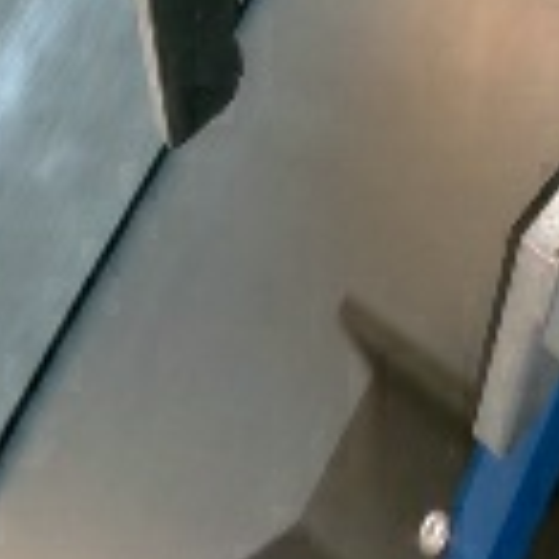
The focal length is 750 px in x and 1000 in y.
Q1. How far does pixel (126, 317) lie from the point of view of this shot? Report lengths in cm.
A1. 35.1 centimetres

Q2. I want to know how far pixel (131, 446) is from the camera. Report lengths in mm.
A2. 326 millimetres

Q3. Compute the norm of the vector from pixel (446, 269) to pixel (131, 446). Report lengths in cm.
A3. 14.7 centimetres

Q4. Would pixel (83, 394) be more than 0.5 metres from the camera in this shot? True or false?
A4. False

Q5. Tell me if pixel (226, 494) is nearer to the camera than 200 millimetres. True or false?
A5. False

